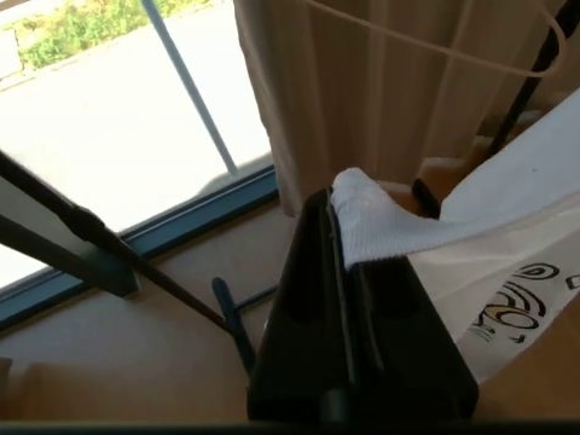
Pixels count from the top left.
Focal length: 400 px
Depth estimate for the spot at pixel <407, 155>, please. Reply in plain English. 114.1 centimeters from the camera.
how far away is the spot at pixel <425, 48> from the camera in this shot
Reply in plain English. Maybe 79.4 centimeters.
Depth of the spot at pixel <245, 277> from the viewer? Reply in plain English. 128.3 centimeters from the camera.
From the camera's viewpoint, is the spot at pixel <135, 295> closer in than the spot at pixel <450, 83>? Nope.
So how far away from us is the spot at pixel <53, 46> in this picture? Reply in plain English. Maybe 78.2 centimeters.
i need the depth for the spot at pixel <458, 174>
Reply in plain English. The camera is 134.1 centimeters from the spot at pixel <458, 174>.
